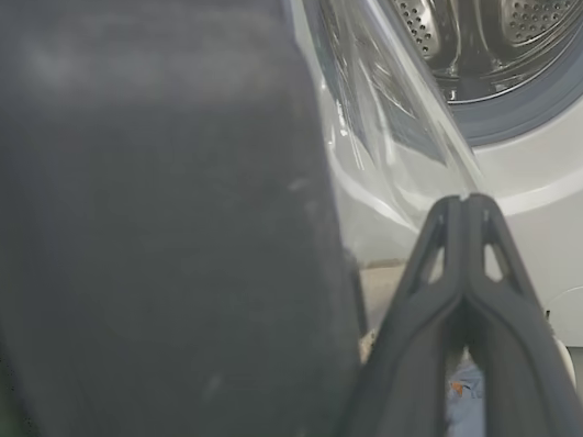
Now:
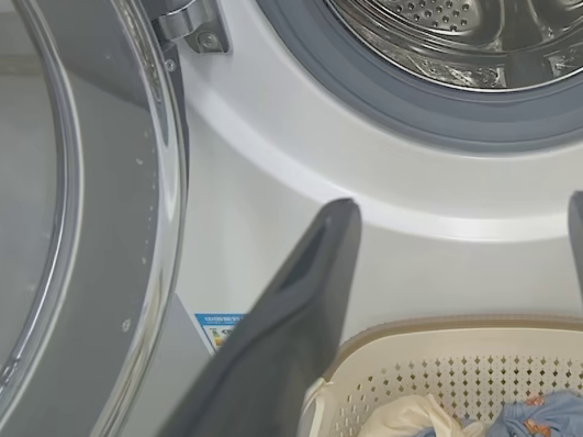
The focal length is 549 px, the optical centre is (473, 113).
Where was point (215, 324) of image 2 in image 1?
hidden
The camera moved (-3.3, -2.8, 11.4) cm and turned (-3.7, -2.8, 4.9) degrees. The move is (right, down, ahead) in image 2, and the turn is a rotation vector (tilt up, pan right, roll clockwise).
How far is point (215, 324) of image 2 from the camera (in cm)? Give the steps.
In image 1: hidden, so can't triangulate
Depth by eye ≈ 49.7 cm
